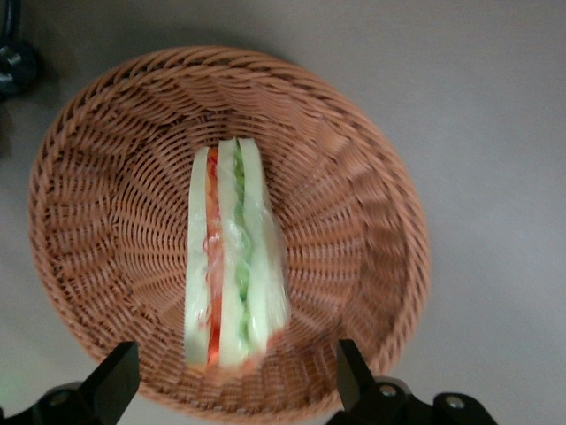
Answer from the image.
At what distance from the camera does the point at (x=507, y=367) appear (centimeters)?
Roughly 28.9 cm.
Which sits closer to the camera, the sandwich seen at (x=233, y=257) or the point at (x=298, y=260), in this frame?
The sandwich seen at (x=233, y=257).
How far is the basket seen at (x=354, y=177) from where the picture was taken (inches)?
Roughly 9.1 in.
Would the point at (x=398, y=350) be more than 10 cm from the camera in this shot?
Yes.
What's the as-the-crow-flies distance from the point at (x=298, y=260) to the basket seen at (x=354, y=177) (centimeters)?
Roughly 8.2 cm.
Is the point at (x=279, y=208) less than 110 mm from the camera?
No.
